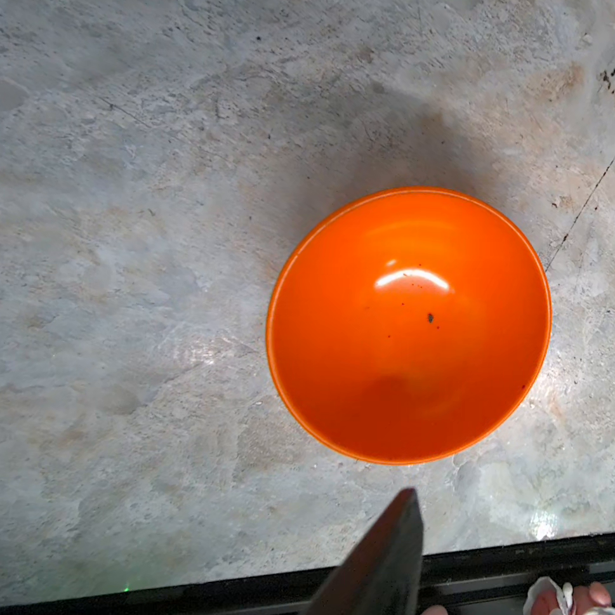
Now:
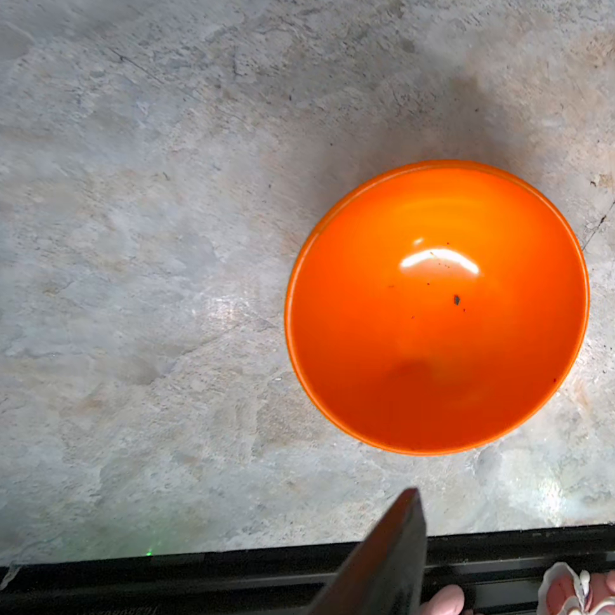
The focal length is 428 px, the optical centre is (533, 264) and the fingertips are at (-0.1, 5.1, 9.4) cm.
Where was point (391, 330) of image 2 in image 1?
[368, 348]
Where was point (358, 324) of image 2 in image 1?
[335, 342]
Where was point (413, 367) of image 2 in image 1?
[389, 381]
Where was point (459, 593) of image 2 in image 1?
[444, 614]
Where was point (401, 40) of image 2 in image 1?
[371, 83]
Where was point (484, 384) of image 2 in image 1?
[457, 395]
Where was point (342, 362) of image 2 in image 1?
[322, 380]
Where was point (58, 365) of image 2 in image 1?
[40, 398]
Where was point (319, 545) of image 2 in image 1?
[301, 571]
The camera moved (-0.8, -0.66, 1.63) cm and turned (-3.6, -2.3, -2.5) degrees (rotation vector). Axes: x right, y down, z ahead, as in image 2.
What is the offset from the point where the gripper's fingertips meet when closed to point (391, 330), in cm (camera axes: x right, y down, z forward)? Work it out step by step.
Same point in image 1: (368, 348)
Lens distortion: small, but non-square pixels can throw off triangulation
Depth ≈ 19.8 cm
Right of the camera ≈ -6.6 cm
Down from the camera ≈ 2.8 cm
Offset = (right, down, depth) − fingertips = (-6.6, 2.8, 19.8) − (-0.1, 5.1, 9.4) = (-6.5, -2.3, 10.4) cm
Between the fingers? no
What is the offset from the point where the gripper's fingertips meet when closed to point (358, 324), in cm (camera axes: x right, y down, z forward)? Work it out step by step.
Same point in image 1: (335, 342)
Lens distortion: small, but non-square pixels can throw off triangulation
Depth ≈ 17.9 cm
Right of the camera ≈ -7.3 cm
Down from the camera ≈ 2.3 cm
Offset = (right, down, depth) − fingertips = (-7.3, 2.3, 17.9) − (-0.1, 5.1, 9.4) = (-7.2, -2.8, 8.5) cm
Between the fingers? no
